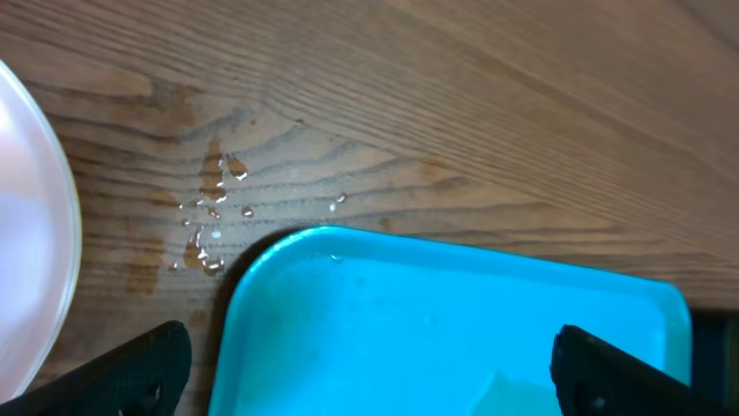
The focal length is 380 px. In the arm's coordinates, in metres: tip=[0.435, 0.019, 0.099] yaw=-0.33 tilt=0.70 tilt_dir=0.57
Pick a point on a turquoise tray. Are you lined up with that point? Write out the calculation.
Turquoise tray: at (386, 324)
Where the gripper would land if lowered straight down: (274, 289)
Offset right in the picture ≈ 0.064 m
Offset up in the picture ≈ -0.024 m
Picture right, in the arm's axes = (cos(yaw), sin(yaw)) = (cos(-0.33), sin(-0.33)) = (0.946, -0.324)
Picture up, in the arm's axes = (-sin(yaw), cos(yaw)) = (0.324, 0.946)
Move = offset right × picture right + offset up × picture up = 0.064 × (0.946, -0.324) + (-0.024) × (0.324, 0.946) = (0.053, -0.043) m
New position = tip + move = (0.435, 0.019) + (0.053, -0.043) = (0.488, -0.024) m
Distance to move = √(0.053² + (-0.043)²) = 0.068 m
Lined up (within 0.02 m)? 0.068 ≥ 0.02, so no
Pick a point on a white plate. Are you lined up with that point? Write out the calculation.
White plate: at (39, 207)
Where the gripper would land if lowered straight down: (274, 289)
Offset right in the picture ≈ -0.090 m
Offset up in the picture ≈ 0.036 m
Picture right, in the arm's axes = (cos(yaw), sin(yaw)) = (cos(-0.33), sin(-0.33)) = (0.946, -0.324)
Picture up, in the arm's axes = (-sin(yaw), cos(yaw)) = (0.324, 0.946)
Move = offset right × picture right + offset up × picture up = -0.090 × (0.946, -0.324) + 0.036 × (0.324, 0.946) = (-0.073, 0.063) m
New position = tip + move = (0.435, 0.019) + (-0.073, 0.063) = (0.362, 0.082) m
Distance to move = √((-0.073)² + 0.063²) = 0.096 m
Lined up (within 0.02 m)? 0.096 ≥ 0.02, so no
